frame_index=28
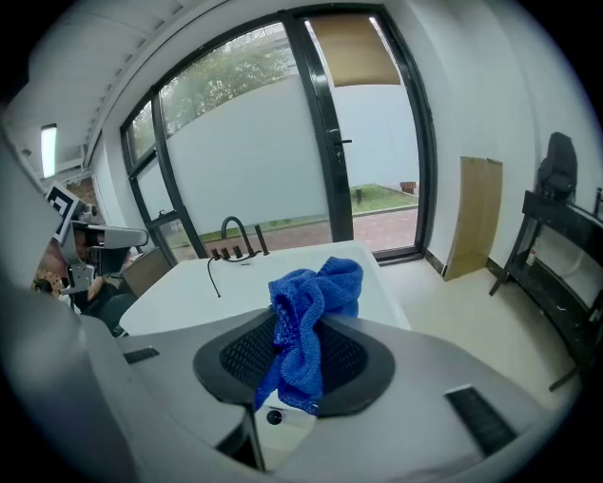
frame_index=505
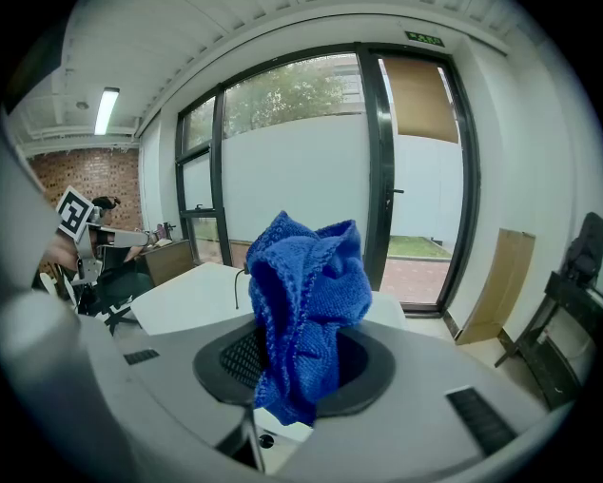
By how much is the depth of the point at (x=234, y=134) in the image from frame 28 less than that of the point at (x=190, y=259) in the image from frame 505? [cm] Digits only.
21.5

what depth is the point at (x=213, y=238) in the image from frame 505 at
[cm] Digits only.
155.3

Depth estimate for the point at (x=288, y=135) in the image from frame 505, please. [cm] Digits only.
99.7

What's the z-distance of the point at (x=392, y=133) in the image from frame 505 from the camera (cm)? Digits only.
77.5

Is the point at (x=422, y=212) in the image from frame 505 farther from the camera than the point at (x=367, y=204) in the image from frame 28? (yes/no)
No.

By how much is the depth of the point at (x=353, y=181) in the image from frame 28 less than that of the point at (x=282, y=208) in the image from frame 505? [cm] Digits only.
17.7

